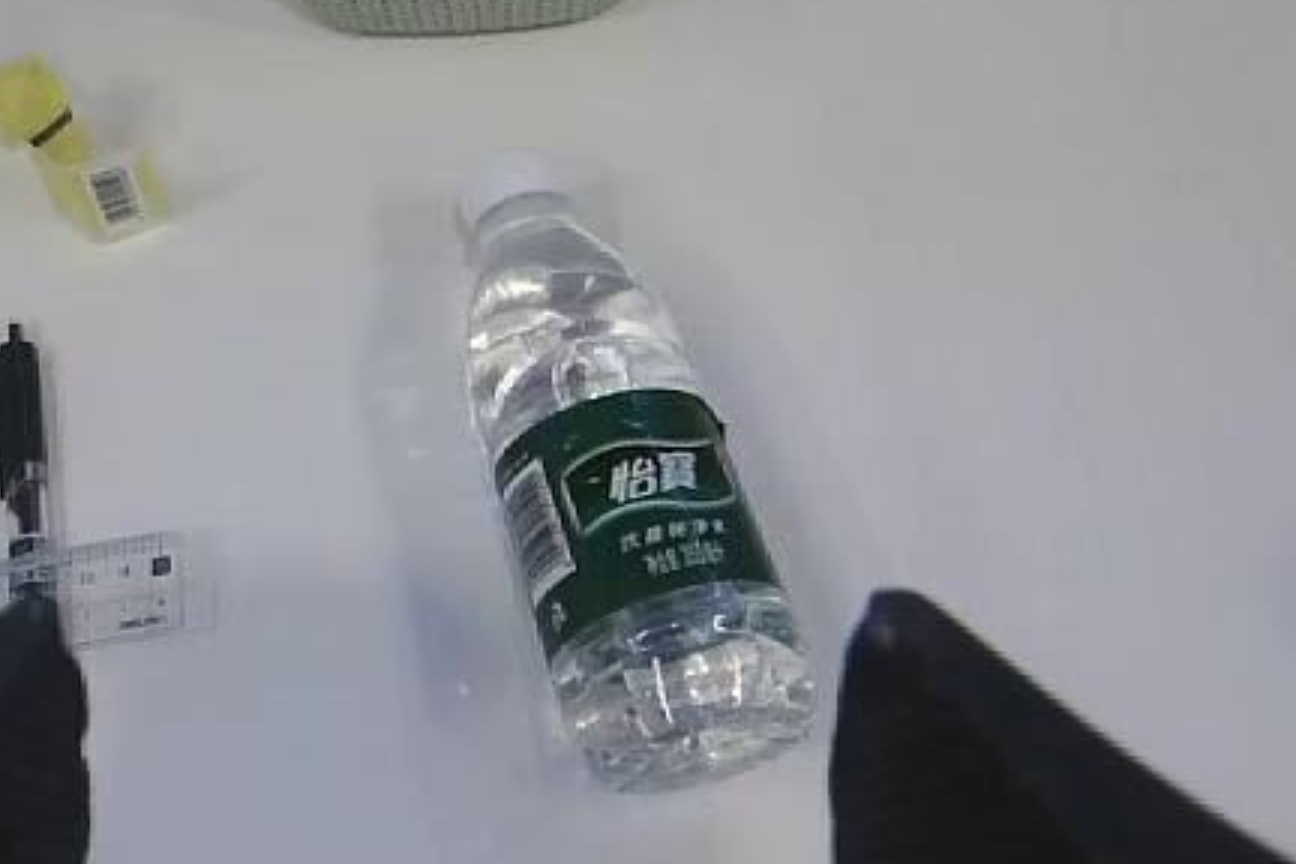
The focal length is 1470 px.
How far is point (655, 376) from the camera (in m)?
0.368
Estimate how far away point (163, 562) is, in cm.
39.8
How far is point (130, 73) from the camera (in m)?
0.509
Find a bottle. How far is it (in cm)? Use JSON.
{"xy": [667, 628], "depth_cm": 32.9}
